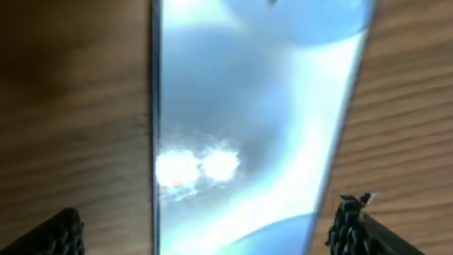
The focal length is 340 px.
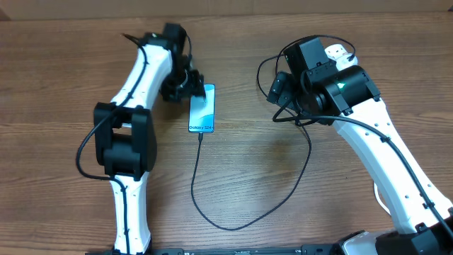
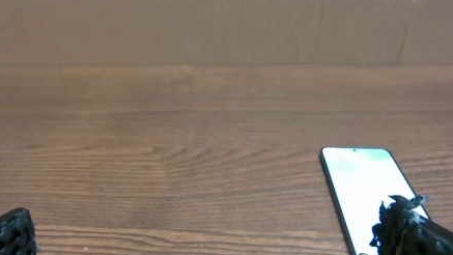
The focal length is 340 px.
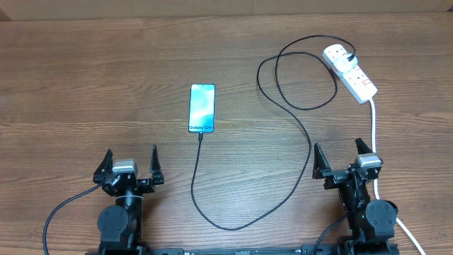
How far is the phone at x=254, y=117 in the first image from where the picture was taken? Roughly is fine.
13 cm

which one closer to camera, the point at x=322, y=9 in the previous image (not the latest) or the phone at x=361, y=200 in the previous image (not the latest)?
the phone at x=361, y=200 in the previous image (not the latest)

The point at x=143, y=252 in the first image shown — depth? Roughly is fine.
16 cm

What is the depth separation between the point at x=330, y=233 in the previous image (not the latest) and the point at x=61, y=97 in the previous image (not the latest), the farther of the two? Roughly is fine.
20 cm

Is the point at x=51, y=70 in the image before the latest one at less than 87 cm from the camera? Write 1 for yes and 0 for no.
1

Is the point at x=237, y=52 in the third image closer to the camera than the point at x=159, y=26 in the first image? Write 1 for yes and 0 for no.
0

